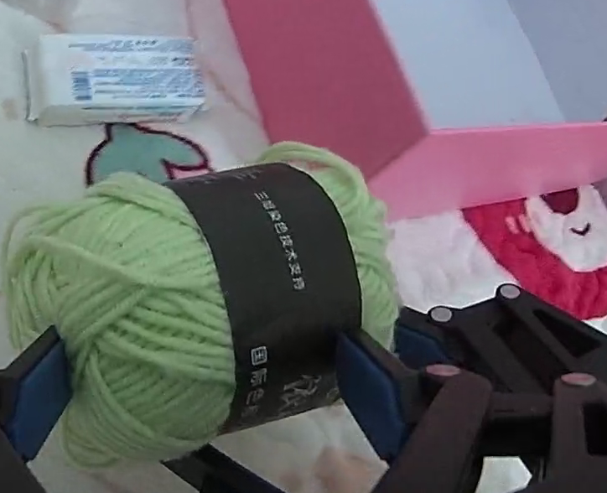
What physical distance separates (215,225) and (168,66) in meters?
0.18

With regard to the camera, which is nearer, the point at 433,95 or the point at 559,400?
the point at 559,400

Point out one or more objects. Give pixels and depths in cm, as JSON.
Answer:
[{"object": "light green yarn ball", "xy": [132, 315], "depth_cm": 12.7}, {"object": "empty open pink box", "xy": [367, 30], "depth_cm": 24.4}, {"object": "white packet", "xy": [116, 80], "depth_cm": 27.4}]

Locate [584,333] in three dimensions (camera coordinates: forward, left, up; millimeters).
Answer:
(188, -92, -29)

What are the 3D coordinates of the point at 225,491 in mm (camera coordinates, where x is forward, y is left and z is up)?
(147, 18, -61)

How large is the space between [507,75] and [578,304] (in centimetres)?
17.9

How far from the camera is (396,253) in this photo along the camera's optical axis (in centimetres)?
34.1

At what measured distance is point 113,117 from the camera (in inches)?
10.99

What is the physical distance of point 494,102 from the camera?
0.43 metres

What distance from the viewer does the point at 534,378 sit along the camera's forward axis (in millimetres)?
180

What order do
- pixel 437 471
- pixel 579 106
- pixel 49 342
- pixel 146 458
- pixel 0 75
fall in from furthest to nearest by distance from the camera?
1. pixel 579 106
2. pixel 0 75
3. pixel 146 458
4. pixel 49 342
5. pixel 437 471

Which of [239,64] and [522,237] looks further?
[522,237]

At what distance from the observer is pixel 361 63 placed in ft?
0.82

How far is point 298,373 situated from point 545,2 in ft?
1.44

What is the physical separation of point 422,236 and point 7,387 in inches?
11.16

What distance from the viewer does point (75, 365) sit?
12.9cm

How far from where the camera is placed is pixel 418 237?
35.4cm

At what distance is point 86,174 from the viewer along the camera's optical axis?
27.2 cm
